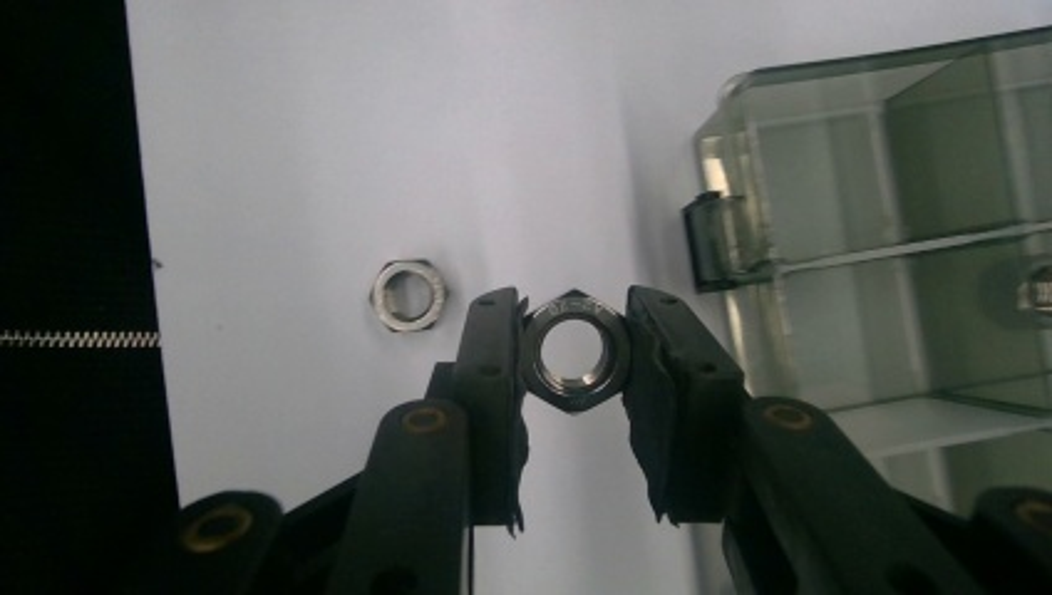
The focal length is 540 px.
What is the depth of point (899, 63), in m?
0.136
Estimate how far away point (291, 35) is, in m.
0.168
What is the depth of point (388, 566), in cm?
4.7
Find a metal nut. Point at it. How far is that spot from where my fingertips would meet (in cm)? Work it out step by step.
Where the fingertips would meet: at (567, 338), depth: about 11.2 cm
Metal nut: at (403, 323), depth: about 15.7 cm
Forward = object depth - fingertip depth = 15.7 - 11.2 = 4.5 cm
Right of the fingertips: about -4.4 cm
Down from the fingertips: about -0.1 cm
Distance = sqrt(forward^2 + right^2 + down^2) = sqrt(4.5^2 + (-4.4)^2 + (-0.1)^2) = 6.3 cm
